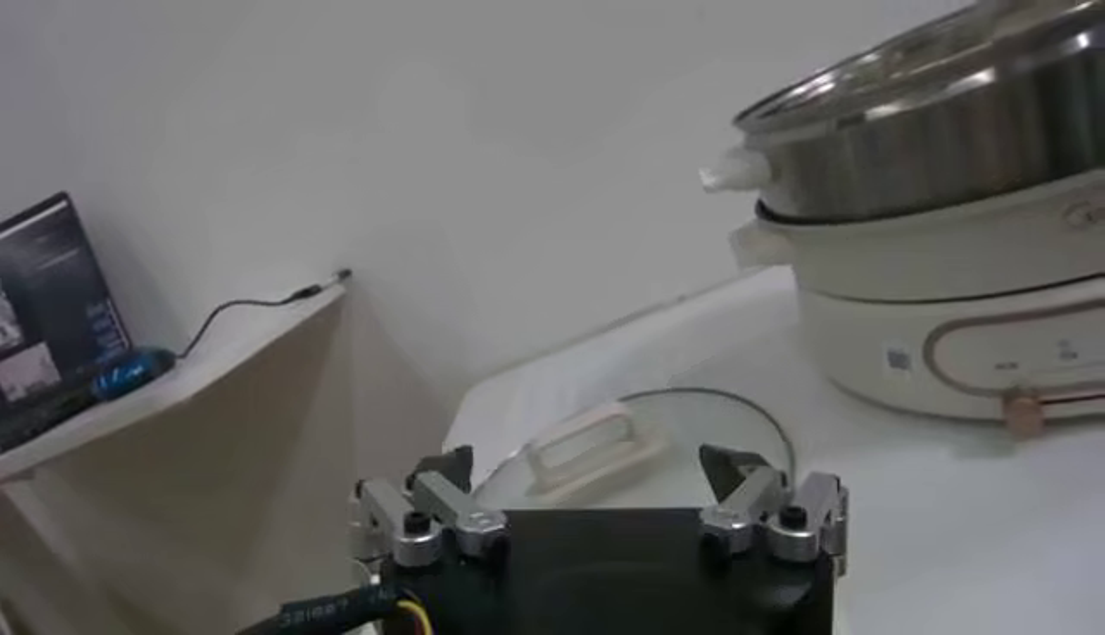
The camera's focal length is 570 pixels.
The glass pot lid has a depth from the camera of 17.0 inches.
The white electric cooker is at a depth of 11.7 inches.
